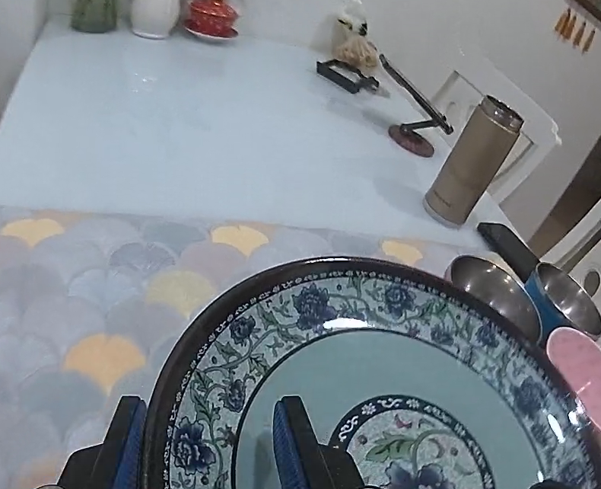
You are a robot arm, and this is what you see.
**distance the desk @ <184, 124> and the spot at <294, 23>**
Estimated: 0.552 metres.

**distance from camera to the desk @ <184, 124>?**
Maybe 0.593 metres.

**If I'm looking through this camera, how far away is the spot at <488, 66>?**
The spot at <488, 66> sits about 0.925 metres away.

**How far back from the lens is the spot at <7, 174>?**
0.413 metres or so.

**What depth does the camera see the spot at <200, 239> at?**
It's roughly 0.422 metres from the lens.

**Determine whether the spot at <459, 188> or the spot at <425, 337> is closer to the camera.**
the spot at <425, 337>

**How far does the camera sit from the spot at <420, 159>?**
The spot at <420, 159> sits about 0.785 metres away.

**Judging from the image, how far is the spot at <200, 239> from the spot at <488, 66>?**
Roughly 0.822 metres in a straight line.

